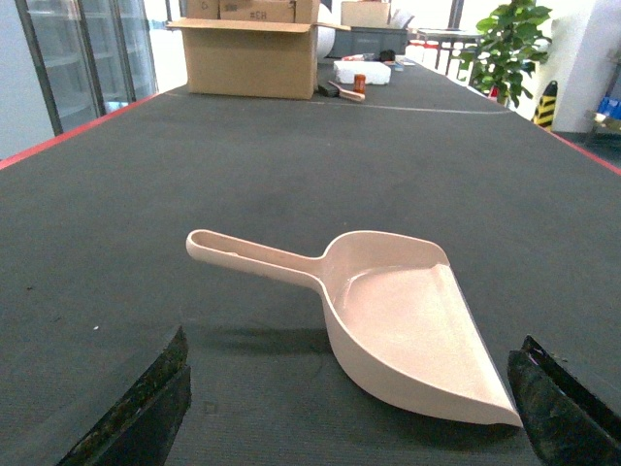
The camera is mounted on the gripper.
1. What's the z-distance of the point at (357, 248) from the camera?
44.9 cm
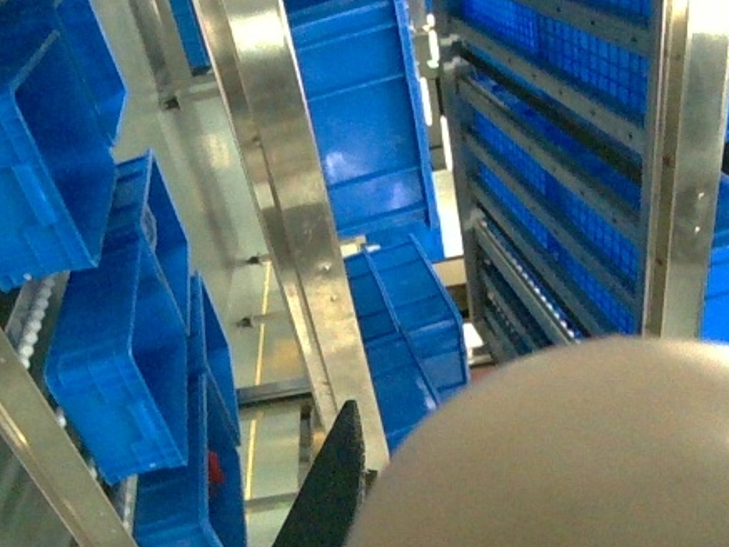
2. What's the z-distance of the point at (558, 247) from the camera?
158.4 cm
